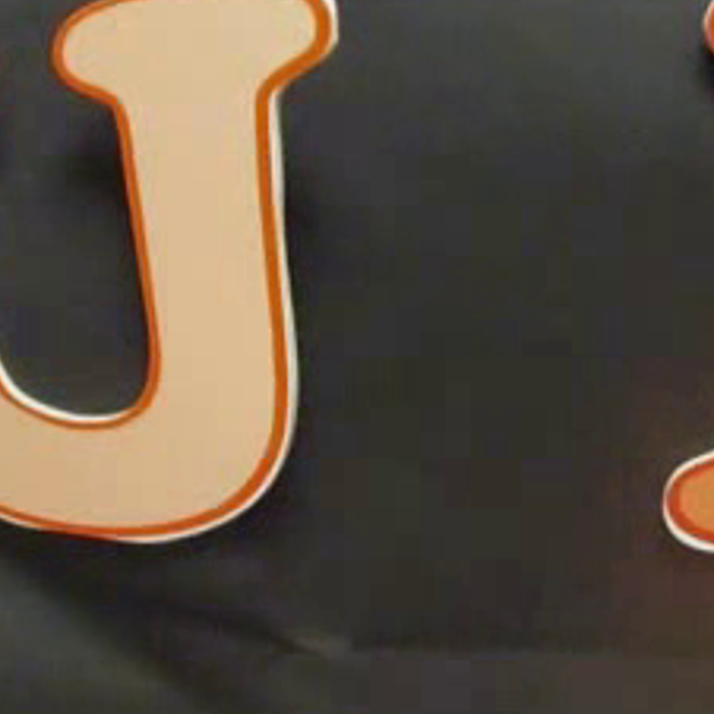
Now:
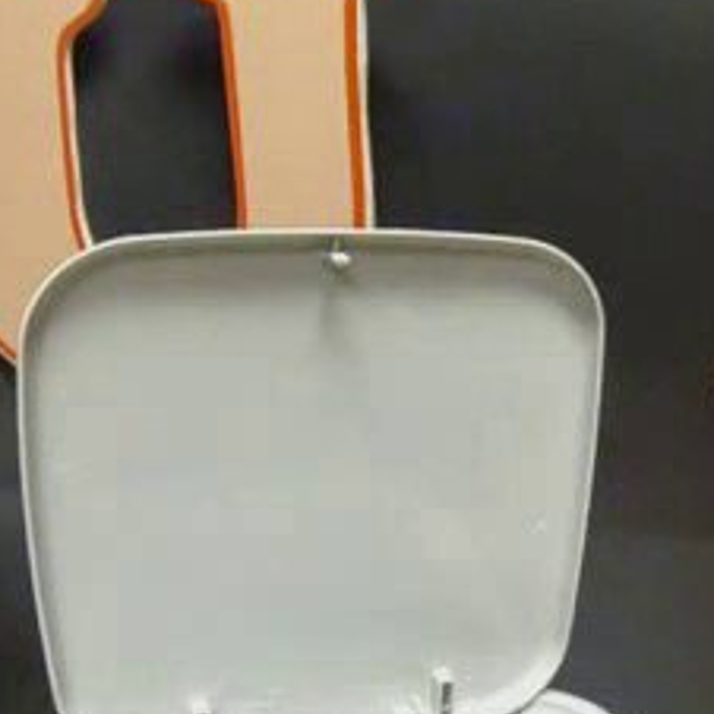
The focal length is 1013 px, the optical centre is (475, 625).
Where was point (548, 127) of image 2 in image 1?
[481, 242]
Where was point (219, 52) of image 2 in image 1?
[119, 162]
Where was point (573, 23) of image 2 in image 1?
[511, 121]
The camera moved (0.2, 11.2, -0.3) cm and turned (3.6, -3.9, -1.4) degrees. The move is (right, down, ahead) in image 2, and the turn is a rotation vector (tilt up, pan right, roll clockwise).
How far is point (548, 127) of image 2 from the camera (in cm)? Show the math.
In image 1: (481, 242)
Lens distortion: too large to triangulate
Depth by eye: about 45.8 cm
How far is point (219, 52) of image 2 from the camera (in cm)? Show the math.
In image 1: (119, 162)
Lens distortion: too large to triangulate
Depth by eye: about 46.1 cm
